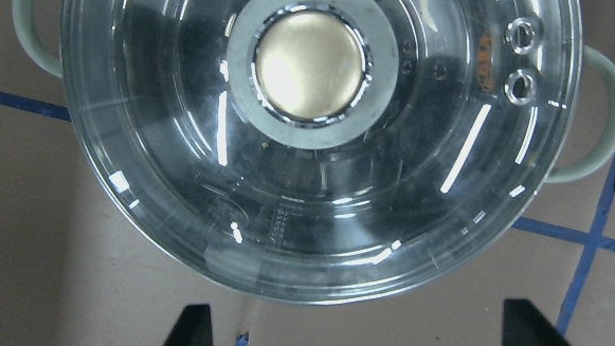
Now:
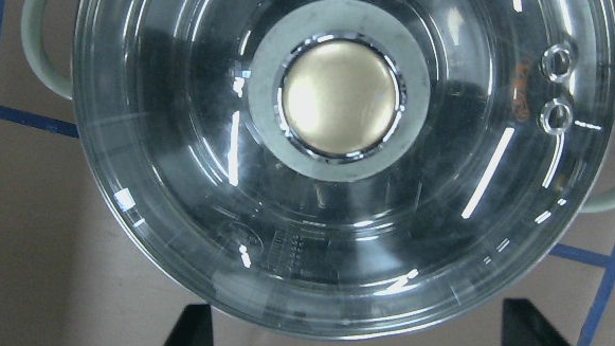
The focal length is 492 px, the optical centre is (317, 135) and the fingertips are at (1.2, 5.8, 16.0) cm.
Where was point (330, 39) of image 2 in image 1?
[301, 10]
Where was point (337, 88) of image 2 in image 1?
[306, 56]
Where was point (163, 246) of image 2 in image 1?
[158, 224]
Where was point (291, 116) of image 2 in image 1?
[264, 84]
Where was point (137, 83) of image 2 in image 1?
[124, 58]
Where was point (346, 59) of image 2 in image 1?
[315, 29]
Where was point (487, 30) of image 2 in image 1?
[462, 7]
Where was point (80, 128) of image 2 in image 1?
[70, 105]
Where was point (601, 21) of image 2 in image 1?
out of view
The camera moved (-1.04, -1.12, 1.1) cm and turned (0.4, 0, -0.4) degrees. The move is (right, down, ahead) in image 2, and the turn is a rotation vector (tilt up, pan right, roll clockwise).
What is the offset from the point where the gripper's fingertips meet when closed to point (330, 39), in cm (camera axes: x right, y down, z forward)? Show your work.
Match in image 1: (301, 10)
Lens distortion: small
Corrected for the turn = (301, 10) rotated by (-0.4, 0, 0.4) degrees = (302, 14)
Disparity in x = 302 − 330 = -28 px
Pixels from centre = 302 − 317 = -15 px
Depth = (focal length × move right − pixels from centre × move ahead) / disparity = (492 × (-1.04) − (-15) × 1.1) / (-28) = (-511.68 − (-16.5)) / (-28) = -495.18 / (-28) = 17.7 cm
Right of the camera = (x − centre x) × depth / focal length = (330 − 317) × 17.7 / 492 = 0.5 cm
Down from the camera = (y − centre y) × depth / focal length = (39 − 135) × 17.7 / 492 = -3.5 cm
Offset = (right, down, depth) − fingertips = (0.5, -3.5, 17.7) − (1.2, 5.8, 16.0) = (-0.7, -9.3, 1.7) cm
Between the fingers? no
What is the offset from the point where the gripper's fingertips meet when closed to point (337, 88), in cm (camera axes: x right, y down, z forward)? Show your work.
Match in image 1: (306, 56)
Lens distortion: small
Corrected for the turn = (306, 56) rotated by (-0.4, 0, 0.4) degrees = (307, 59)
Disparity in x = 307 − 337 = -30 px
Pixels from centre = 307 − 317 = -10 px
Depth = (focal length × move right − pixels from centre × move ahead) / disparity = (492 × (-1.04) − (-10) × 1.1) / (-30) = (-511.68 − (-11)) / (-30) = -500.68 / (-30) = 16.7 cm
Right of the camera = (x − centre x) × depth / focal length = (337 − 317) × 16.7 / 492 = 0.7 cm
Down from the camera = (y − centre y) × depth / focal length = (88 − 135) × 16.7 / 492 = -1.6 cm
Offset = (right, down, depth) − fingertips = (0.7, -1.6, 16.7) − (1.2, 5.8, 16.0) = (-0.5, -7.4, 0.7) cm
Between the fingers? no
